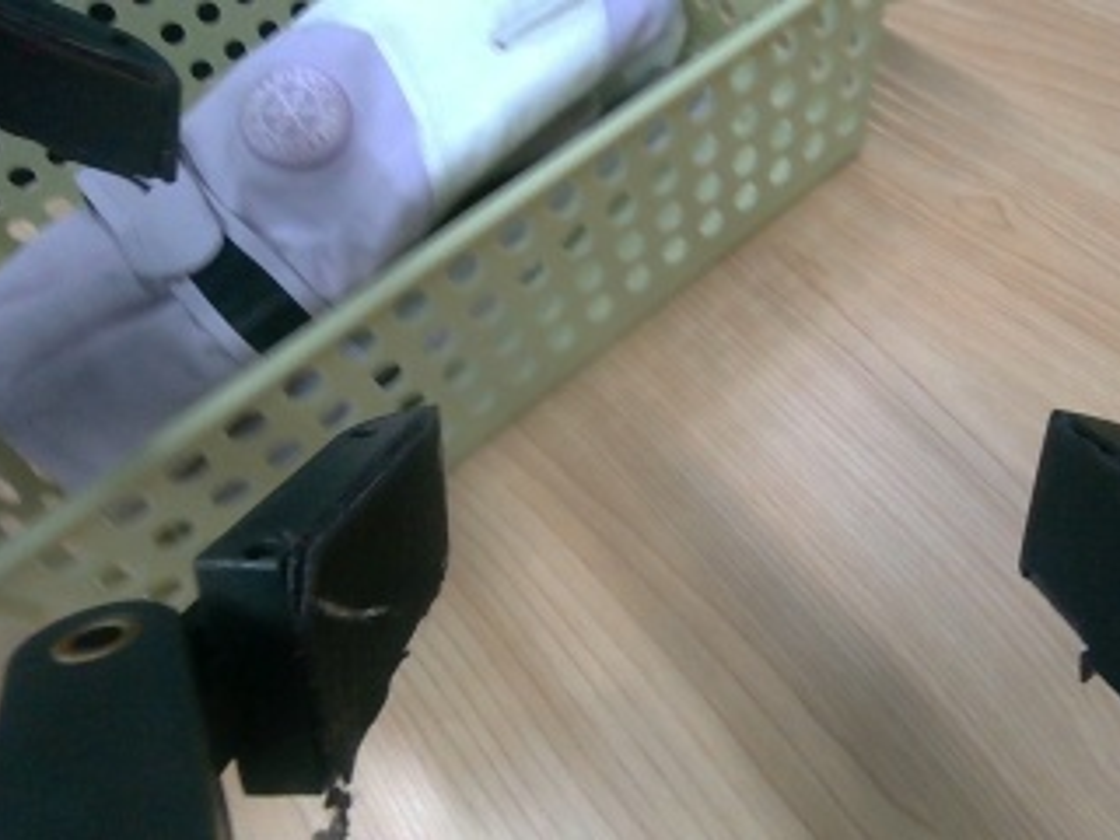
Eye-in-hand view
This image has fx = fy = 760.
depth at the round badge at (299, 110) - 21.4 cm
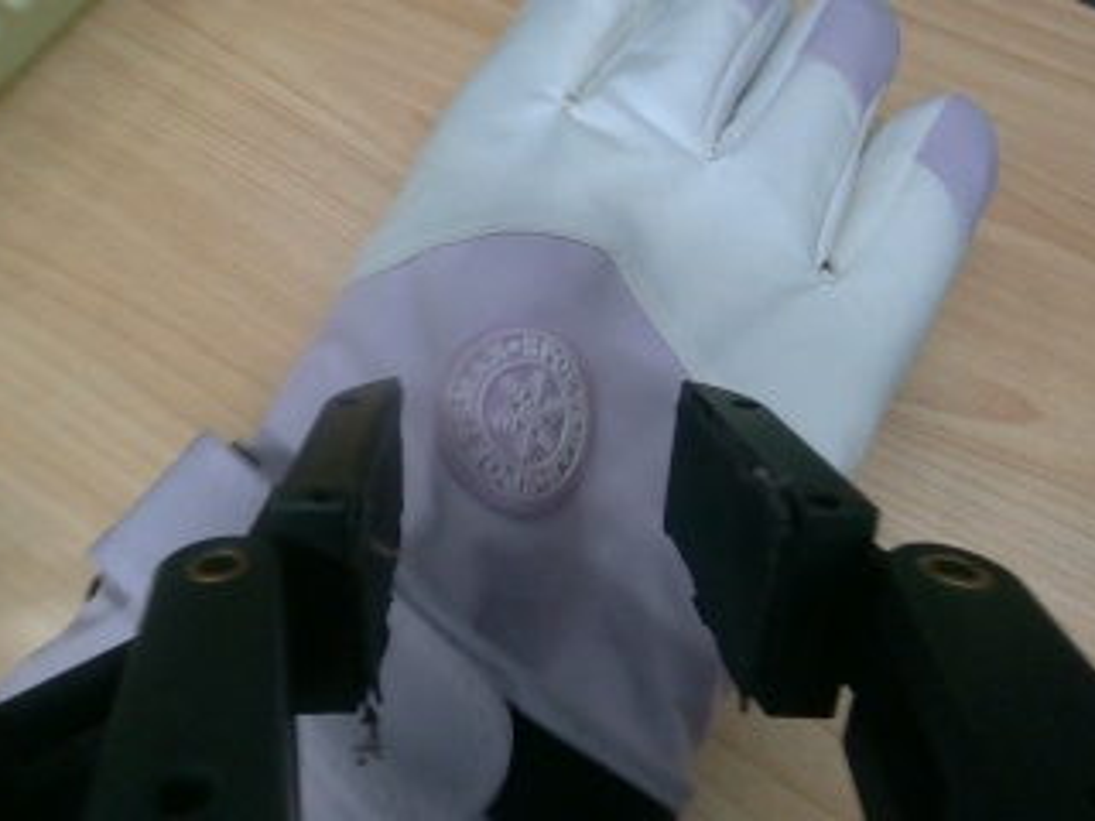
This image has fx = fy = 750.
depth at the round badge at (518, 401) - 10.9 cm
